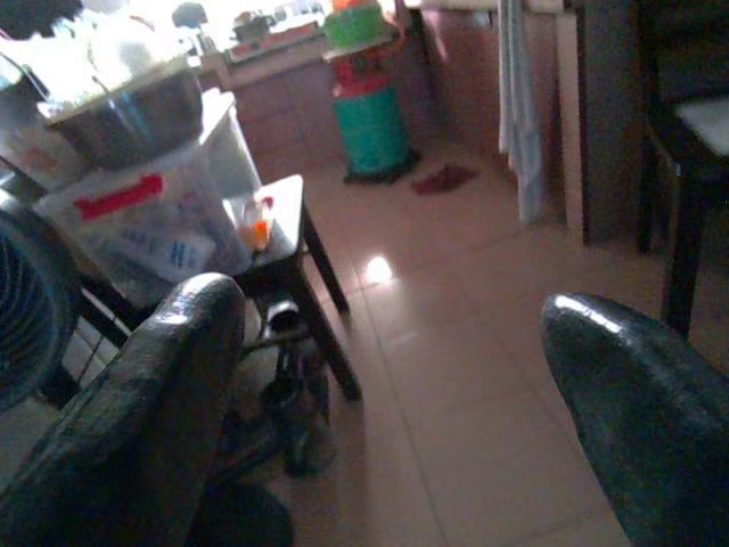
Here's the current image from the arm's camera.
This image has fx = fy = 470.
Which object has the greater depth, pixel (x=688, y=248) or pixel (x=312, y=440)? pixel (x=312, y=440)
I'd like to know the distance between pixel (x=517, y=19) and pixel (x=688, y=248). Answer in millimetres. 725 mm
distance from pixel (x=625, y=331) to pixel (x=312, y=440), in millimetres? 946 mm
Relative to the camera, is pixel (x=625, y=331) nearer than pixel (x=517, y=19)? Return a boolean. true
